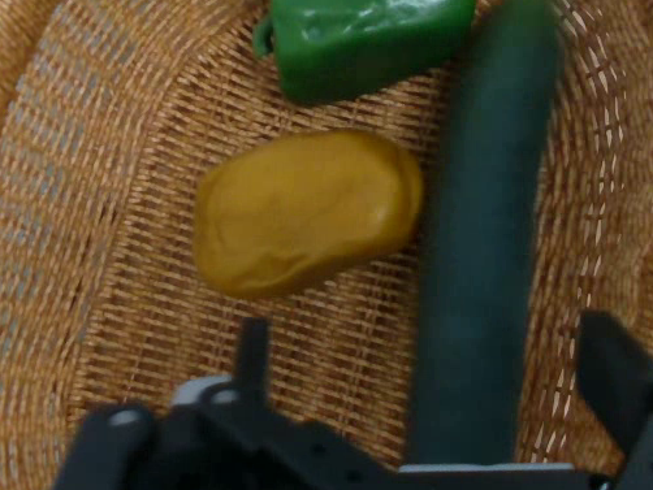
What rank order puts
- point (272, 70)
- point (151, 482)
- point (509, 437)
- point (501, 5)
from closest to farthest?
point (151, 482) → point (509, 437) → point (501, 5) → point (272, 70)

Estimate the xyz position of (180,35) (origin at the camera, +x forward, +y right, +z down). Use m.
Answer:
(0.359, -0.067, -0.096)

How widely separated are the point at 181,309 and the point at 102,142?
0.085 m

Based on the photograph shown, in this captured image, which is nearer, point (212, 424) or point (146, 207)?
point (212, 424)

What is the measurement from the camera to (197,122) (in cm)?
35.9

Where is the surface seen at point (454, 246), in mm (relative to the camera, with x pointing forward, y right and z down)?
(287, 46, 0)

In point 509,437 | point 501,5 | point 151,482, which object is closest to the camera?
point 151,482

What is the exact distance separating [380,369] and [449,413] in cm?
5.5

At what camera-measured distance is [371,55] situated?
30.7 cm

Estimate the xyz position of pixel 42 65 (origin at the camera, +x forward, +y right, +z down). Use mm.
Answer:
(328, -119, -75)

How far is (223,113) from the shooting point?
358mm

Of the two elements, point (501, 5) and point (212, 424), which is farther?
point (501, 5)

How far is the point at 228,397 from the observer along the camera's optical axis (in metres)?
0.137

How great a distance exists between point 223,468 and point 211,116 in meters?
0.249

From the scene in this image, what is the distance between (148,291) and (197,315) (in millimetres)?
25

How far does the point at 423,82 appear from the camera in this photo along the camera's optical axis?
340mm

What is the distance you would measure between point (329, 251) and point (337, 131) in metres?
0.049

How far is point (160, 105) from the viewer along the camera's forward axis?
0.360 metres

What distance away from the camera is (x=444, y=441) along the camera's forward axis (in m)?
0.266

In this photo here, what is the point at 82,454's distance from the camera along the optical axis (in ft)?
0.401

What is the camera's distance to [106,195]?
353 millimetres

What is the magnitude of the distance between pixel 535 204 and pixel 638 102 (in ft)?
0.167

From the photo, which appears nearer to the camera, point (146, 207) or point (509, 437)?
point (509, 437)
